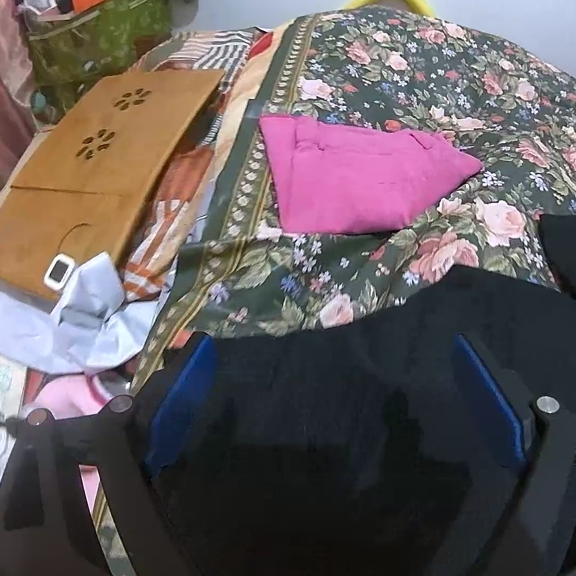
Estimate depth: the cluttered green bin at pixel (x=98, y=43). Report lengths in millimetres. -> 822 millimetres
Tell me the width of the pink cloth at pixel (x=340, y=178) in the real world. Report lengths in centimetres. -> 21.9 centimetres
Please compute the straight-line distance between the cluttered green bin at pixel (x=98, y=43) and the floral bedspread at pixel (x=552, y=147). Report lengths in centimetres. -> 142.9 centimetres
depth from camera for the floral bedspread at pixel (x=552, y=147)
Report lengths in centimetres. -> 41.5 centimetres
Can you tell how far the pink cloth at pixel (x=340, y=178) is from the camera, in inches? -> 14.7 inches
